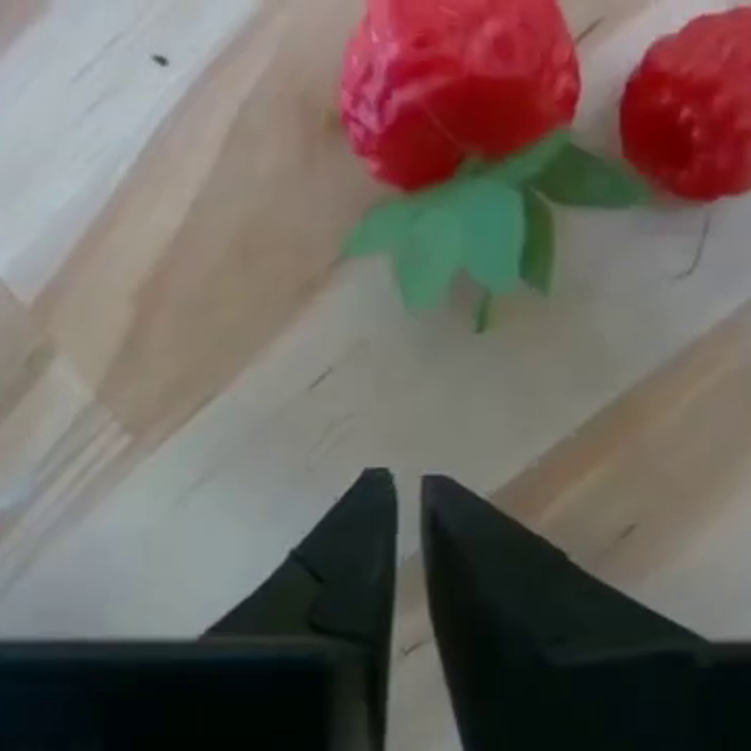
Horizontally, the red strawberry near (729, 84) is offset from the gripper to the right.
